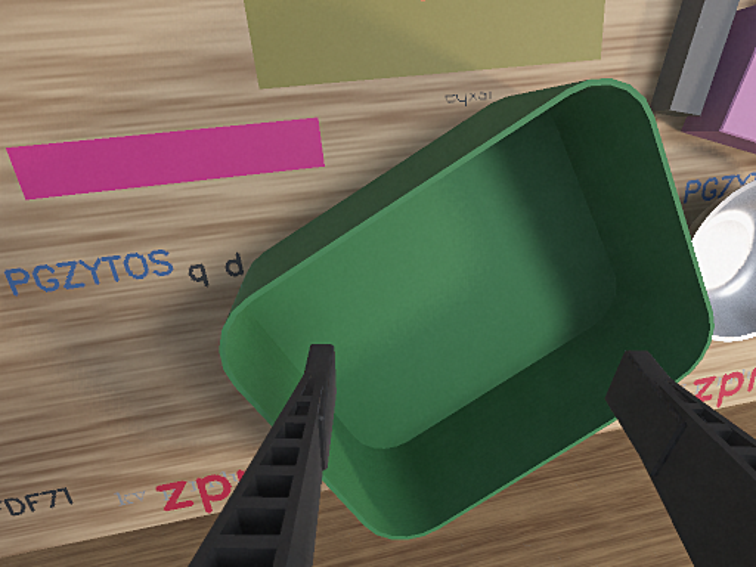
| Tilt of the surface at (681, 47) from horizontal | 89° |
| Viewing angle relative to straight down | 21° |
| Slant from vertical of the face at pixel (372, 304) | 90° |
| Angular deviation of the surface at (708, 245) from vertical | 90° |
